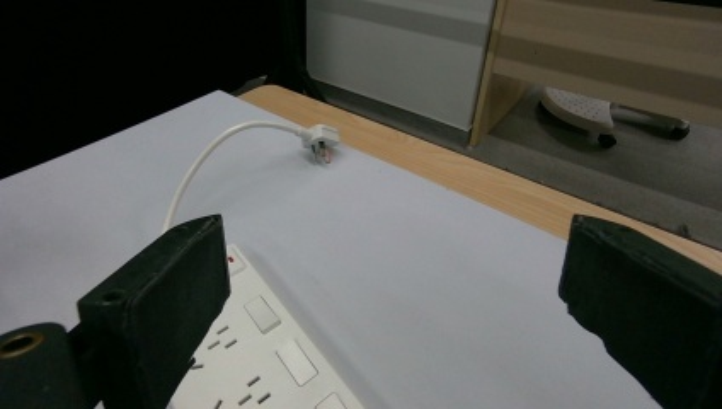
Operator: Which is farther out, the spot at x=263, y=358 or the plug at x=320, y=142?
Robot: plug
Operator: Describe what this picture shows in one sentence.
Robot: A robot gripper's two dark jaws are open over a pale tabletop with a wooden edge, where a white power strip lies with its cord and plug stretched out behind it.
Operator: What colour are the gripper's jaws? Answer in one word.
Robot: Black
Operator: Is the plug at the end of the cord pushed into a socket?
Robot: No, it's lying loose on the table.
